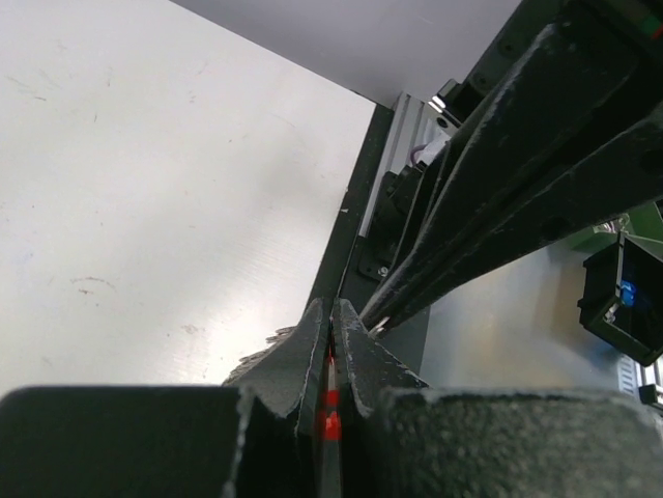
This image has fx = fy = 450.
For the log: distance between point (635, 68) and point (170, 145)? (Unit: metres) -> 0.591 metres
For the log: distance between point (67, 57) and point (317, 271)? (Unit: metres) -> 0.458 metres
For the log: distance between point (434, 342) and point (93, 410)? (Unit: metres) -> 0.603 metres
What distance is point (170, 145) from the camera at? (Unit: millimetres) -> 612 millimetres
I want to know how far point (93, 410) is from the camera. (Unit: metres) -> 0.032 metres
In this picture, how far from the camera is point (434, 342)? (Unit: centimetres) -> 60.3 centimetres
